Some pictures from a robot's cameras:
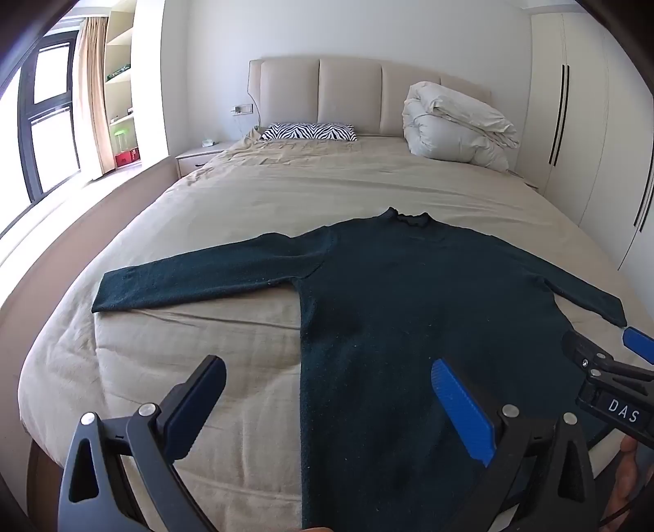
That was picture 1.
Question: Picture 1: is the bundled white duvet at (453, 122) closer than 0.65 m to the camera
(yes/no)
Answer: No

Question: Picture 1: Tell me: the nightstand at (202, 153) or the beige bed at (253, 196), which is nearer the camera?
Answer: beige bed

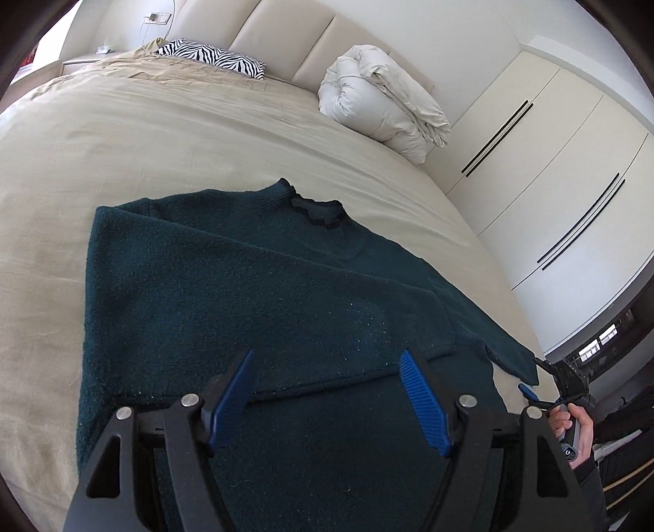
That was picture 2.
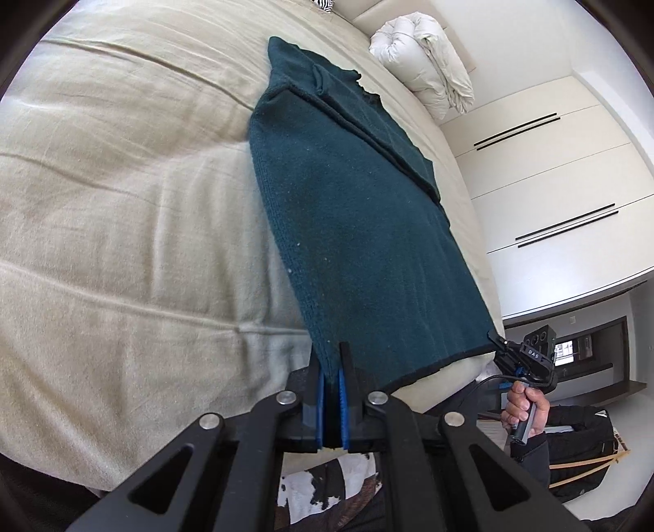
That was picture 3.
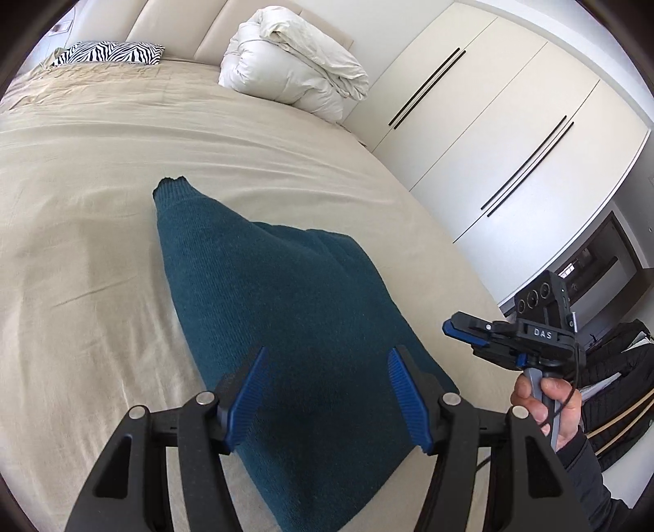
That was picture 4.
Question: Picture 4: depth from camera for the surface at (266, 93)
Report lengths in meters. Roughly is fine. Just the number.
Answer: 0.80

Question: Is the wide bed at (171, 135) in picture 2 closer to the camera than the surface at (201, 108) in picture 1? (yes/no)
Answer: Yes

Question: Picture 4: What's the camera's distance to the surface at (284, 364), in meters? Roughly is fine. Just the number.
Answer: 0.17

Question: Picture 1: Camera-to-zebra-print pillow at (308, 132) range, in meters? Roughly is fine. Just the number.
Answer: 1.42

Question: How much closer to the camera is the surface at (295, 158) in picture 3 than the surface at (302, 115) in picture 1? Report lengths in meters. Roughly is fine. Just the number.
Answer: 1.36

